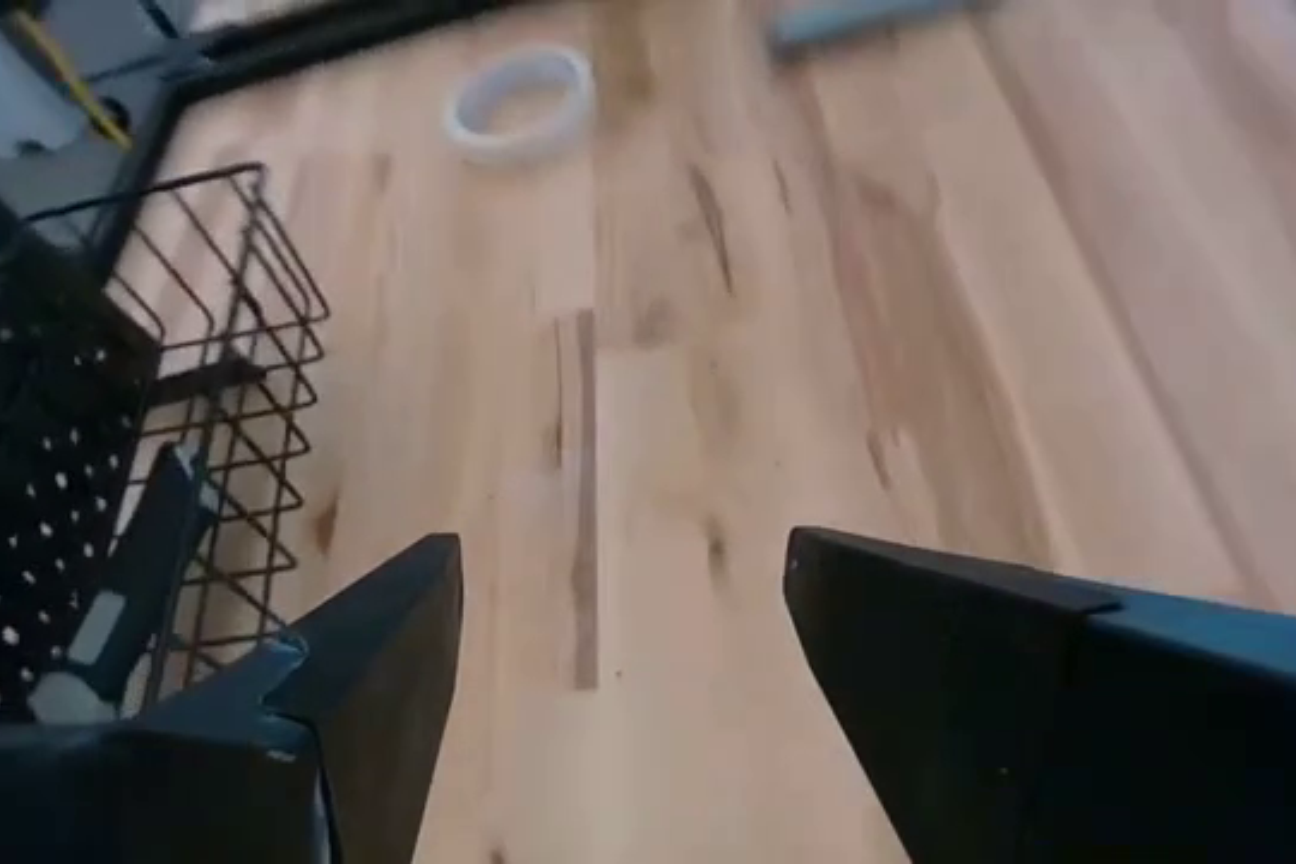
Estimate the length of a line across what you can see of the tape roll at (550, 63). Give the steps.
Physical size ≈ 10.0 cm
Edge pixels: (446, 133), (594, 83)
Size in pixels = sqrt((594 - 446)^2 + (133 - 83)^2) = 156 px
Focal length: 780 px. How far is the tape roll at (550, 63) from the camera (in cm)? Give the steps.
Depth = focal length * physical size / size in pixels = 780 * 10.0 / 156 = 50.0 cm
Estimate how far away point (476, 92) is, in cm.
52.9
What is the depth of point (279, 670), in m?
0.065
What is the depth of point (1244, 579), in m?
0.262
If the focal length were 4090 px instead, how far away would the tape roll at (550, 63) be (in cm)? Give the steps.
Depth = focal length * physical size / size in pixels = 4090 * 10.0 / 156 = 262.2 cm
